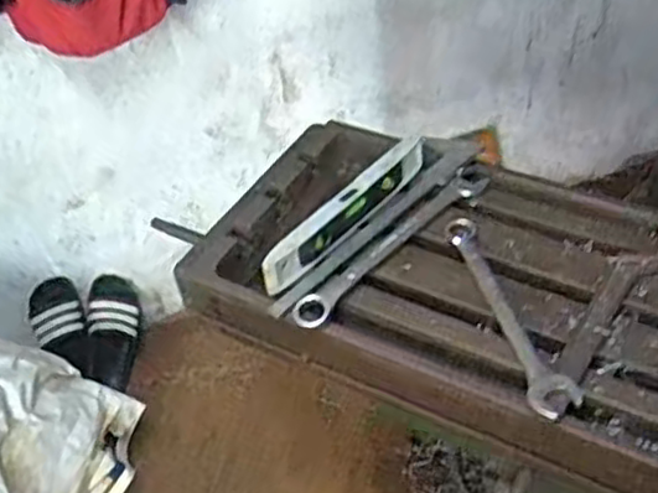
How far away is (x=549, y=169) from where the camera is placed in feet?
7.255

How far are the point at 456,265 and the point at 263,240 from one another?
0.590 feet

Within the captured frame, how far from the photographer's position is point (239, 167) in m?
1.786

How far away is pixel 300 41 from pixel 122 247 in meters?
0.594

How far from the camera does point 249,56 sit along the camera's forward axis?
159.6cm

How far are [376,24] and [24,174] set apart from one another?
0.769 meters

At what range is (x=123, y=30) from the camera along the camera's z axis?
1.300 m

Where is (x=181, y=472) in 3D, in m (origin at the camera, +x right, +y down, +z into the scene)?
(-0.290, 0.445, 1.612)

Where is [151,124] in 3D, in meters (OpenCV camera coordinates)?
(-0.353, -0.243, 1.632)

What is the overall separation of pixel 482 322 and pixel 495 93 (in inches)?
52.91

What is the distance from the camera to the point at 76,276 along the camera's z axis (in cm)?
178.5

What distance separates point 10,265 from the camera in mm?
1711

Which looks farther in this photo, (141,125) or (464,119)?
(464,119)

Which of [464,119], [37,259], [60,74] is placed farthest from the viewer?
[464,119]

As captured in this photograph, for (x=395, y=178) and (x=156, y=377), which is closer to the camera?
(x=395, y=178)

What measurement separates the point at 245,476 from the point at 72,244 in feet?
2.021

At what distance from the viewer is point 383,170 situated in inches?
30.59

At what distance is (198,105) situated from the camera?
164.7cm

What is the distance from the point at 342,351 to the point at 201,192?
112.8 centimetres

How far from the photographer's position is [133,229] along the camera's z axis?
1782 mm

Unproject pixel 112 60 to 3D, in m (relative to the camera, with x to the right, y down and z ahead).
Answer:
(-0.400, -0.344, 1.511)

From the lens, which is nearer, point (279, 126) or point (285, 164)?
point (285, 164)

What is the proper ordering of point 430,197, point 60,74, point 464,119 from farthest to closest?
point 464,119, point 60,74, point 430,197
